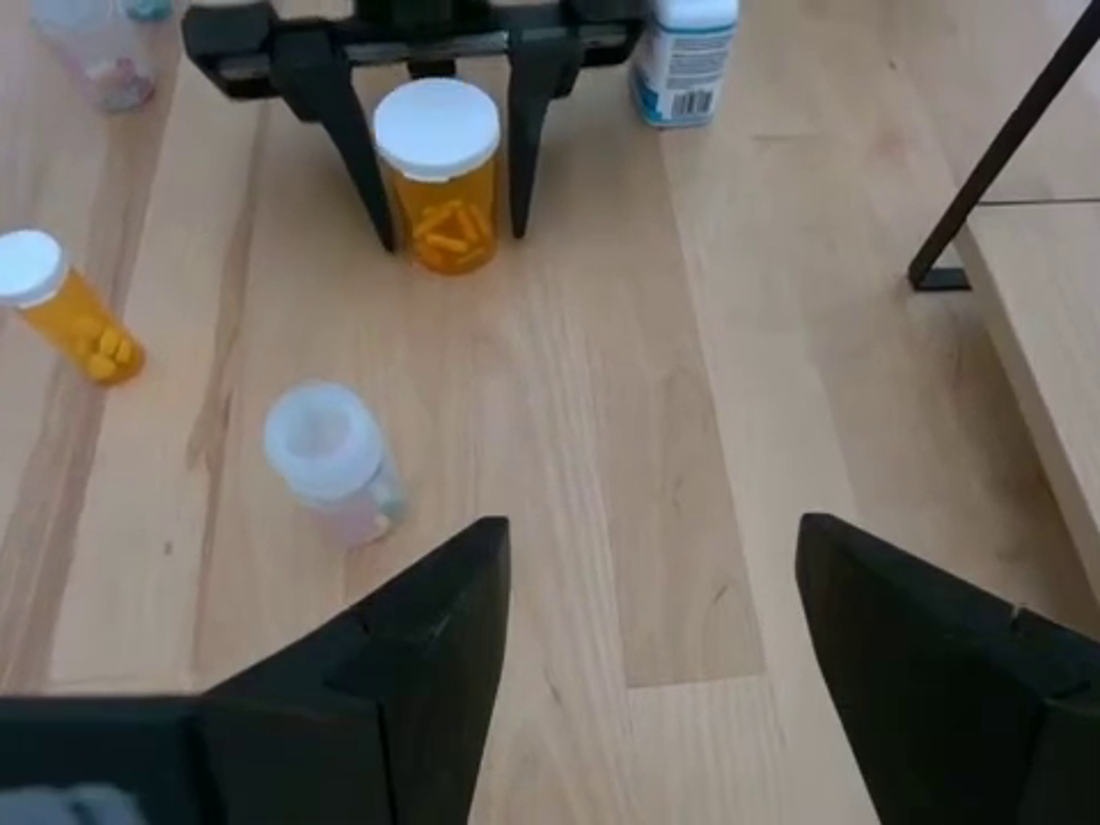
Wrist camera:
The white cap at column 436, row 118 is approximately 4.4 centimetres in width.
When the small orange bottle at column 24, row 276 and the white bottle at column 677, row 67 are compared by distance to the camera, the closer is the small orange bottle.
